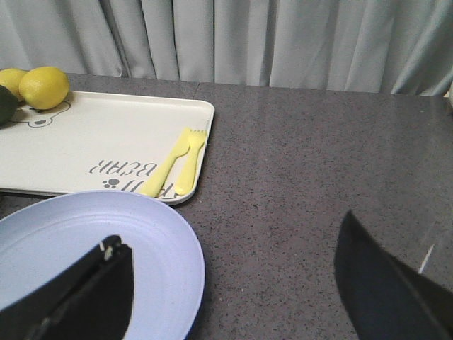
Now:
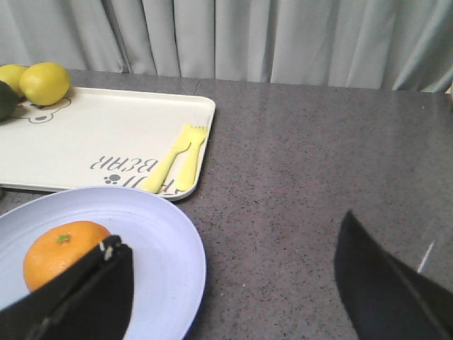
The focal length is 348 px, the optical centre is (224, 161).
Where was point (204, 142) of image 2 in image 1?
[203, 146]
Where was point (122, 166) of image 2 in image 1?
[121, 170]
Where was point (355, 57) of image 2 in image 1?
[354, 61]
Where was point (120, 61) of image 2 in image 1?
[120, 65]
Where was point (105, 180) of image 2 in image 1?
[104, 184]
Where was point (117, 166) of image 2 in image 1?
[116, 170]
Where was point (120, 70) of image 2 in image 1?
[120, 74]
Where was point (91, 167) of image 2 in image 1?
[90, 171]
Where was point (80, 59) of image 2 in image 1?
[79, 63]
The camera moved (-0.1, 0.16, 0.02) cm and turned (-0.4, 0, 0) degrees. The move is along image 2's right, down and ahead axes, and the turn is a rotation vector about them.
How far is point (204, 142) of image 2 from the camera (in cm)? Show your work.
Match in image 1: (203, 146)
Lens distortion: small
With the camera's turn undone = (203, 146) rotated by (0.4, 0, 0) degrees = (203, 144)
Shift in y = 144 - 142 = 2 px, too small to triangulate
Depth by eye: about 49.7 cm
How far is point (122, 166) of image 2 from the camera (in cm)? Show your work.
Match in image 1: (121, 170)
Lens distortion: small
With the camera's turn undone = (121, 170) rotated by (0.4, 0, 0) degrees = (121, 168)
Shift in y = 168 - 166 = 2 px, too small to triangulate
Depth by eye: about 45.9 cm
